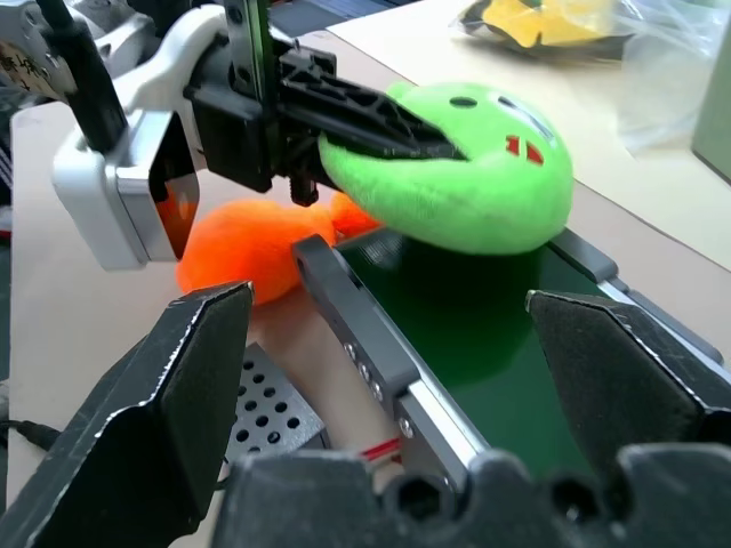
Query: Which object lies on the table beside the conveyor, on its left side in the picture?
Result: An orange plush object
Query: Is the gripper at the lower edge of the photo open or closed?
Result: The gripper is open, with its two black fingers spread apart.
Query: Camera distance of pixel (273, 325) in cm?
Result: Roughly 26.8 cm.
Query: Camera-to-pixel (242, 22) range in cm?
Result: The depth is 15.2 cm.
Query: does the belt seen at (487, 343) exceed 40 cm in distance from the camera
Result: No
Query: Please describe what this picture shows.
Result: A robotic arm holds a bright green plush toy over a dark green conveyor belt on a table, with an orange plush object nearby and the black fingers of another gripper in the foreground.
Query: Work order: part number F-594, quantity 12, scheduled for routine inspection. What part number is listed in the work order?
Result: The part number listed is F-594.
